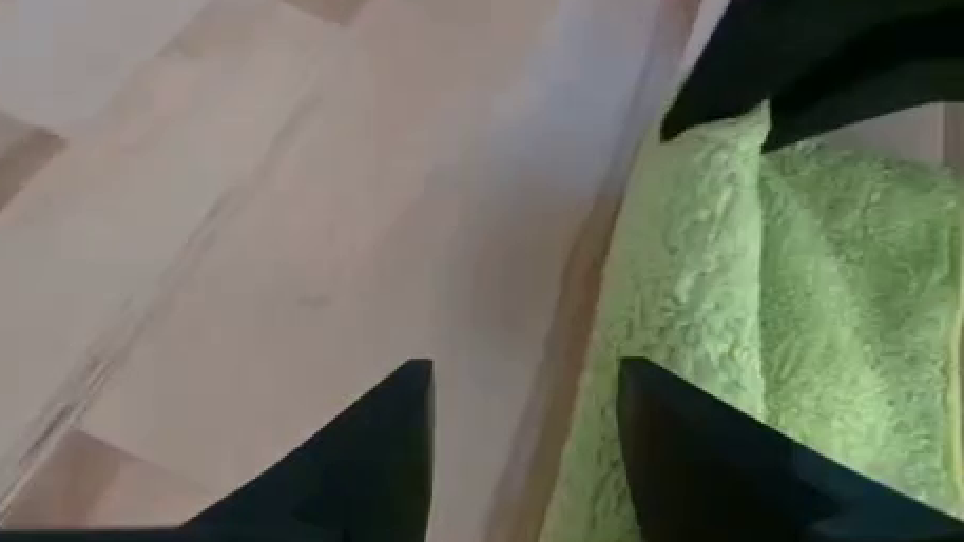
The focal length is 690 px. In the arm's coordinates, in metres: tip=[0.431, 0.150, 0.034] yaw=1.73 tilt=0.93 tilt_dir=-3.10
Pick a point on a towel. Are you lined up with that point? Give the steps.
Towel: pixel (796, 332)
Spot straight below the gripper: (481, 460)
Offset right in the image ≈ 0.079 m
Offset up in the image ≈ 0.035 m
Image right, in the arm's axes = (cos(yaw), sin(yaw)) = (cos(1.73), sin(1.73)) = (-0.159, 0.987)
Image up, in the arm's axes = (-sin(yaw), cos(yaw)) = (-0.987, -0.159)
Move = offset right · image right + offset up · image up = 0.079 · (-0.159, 0.987) + 0.035 · (-0.987, -0.159) = (-0.047, 0.072) m
Goal = tip + move = (0.431, 0.150) + (-0.047, 0.072) = (0.384, 0.222) m
Distance to move = √((-0.047)² + 0.072²) = 0.086 m
Lined up (within 0.02 m)? 0.086 ≥ 0.02, so no
